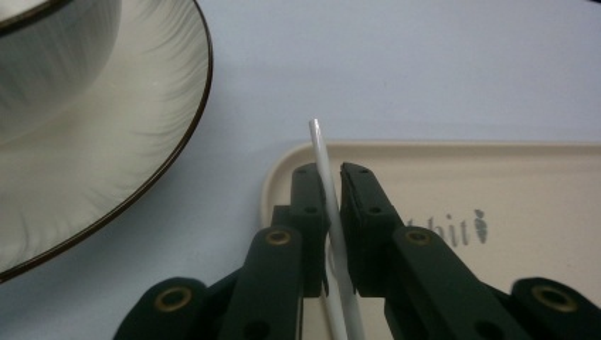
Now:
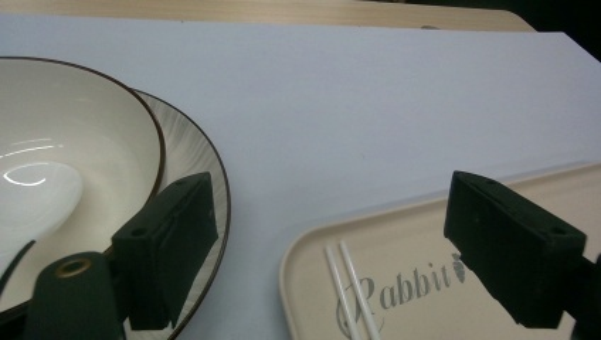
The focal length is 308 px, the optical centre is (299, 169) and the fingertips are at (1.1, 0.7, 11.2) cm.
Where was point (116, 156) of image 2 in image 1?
out of view
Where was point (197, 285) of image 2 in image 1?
[142, 173]
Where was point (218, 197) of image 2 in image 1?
[196, 74]
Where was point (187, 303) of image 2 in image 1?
[126, 191]
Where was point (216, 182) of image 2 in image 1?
[197, 55]
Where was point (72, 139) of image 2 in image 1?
out of view
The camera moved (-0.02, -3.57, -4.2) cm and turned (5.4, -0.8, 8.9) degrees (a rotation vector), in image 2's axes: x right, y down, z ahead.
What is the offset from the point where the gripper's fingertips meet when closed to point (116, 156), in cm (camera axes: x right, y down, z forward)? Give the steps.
In image 1: out of view, so can't triangulate
Estimated depth ≈ 16.2 cm
Right of the camera = (x - centre x) · depth / focal length = (116 - 299) · 16.2 / 308 = -9.6 cm
Down from the camera = (y - centre y) · depth / focal length = (156 - 169) · 16.2 / 308 = -0.7 cm
From the fingertips = (right, down, depth) - fingertips = (-9.6, -0.7, 16.2) - (1.1, 0.7, 11.2) = (-10.7, -1.4, 5.0) cm
If I closed now, would that point be between the fingertips? no
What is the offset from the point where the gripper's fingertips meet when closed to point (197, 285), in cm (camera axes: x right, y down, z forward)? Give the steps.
In image 1: (142, 173)
Lens distortion: small
Without the rotation = (142, 173) rotated by (-5.4, 0.8, -8.9) degrees = (151, 226)
Parallax in y = 226 - 285 = -59 px
Pixels from centre = 226 - 169 = 57 px
Depth = (focal length · move down - pixels from centre · move ahead) / parallax = (308 · (-3.57) - 57 · (-4.2)) / (-59) = (-1099.56 - (-239.4)) / (-59) = -860.16 / (-59) = 14.6 cm
Right of the camera = (x - centre x) · depth / focal length = (197 - 299) · 14.6 / 308 = -4.8 cm
Down from the camera = (y - centre y) · depth / focal length = (285 - 169) · 14.6 / 308 = 5.5 cm
From the fingertips = (right, down, depth) - fingertips = (-4.8, 5.5, 14.6) - (1.1, 0.7, 11.2) = (-5.9, 4.8, 3.4) cm
If I closed now, would that point be between the fingertips? no
